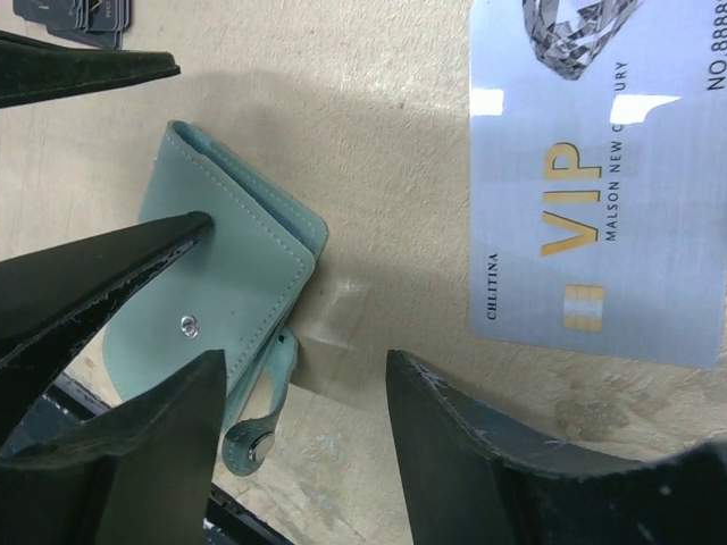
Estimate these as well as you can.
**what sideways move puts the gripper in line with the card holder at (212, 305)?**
0.033 metres left

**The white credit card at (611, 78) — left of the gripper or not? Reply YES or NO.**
NO

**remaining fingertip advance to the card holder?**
approx. 0.032 metres

